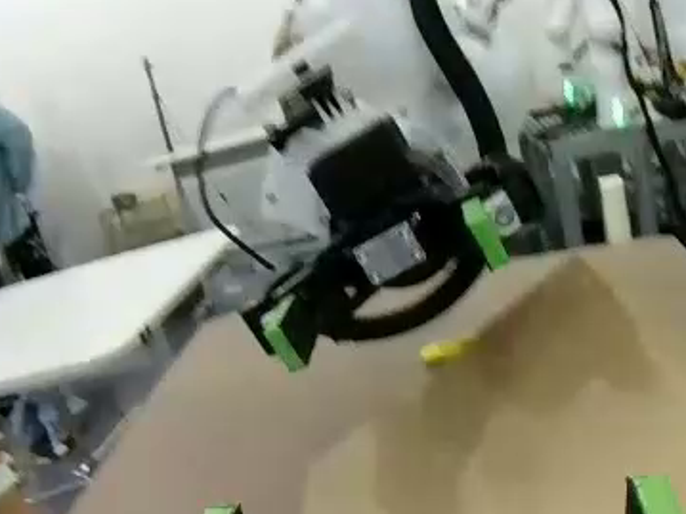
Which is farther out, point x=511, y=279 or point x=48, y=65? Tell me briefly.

From the camera's viewpoint, the farther of point x=511, y=279 and point x=48, y=65 is point x=48, y=65.

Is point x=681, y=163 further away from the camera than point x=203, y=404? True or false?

true

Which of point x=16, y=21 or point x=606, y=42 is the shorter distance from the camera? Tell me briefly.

Of point x=606, y=42 and point x=16, y=21, the one nearer the lens is point x=606, y=42.

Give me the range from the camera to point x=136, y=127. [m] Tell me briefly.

Seen from the camera, point x=136, y=127 lies at a depth of 3.85 metres.

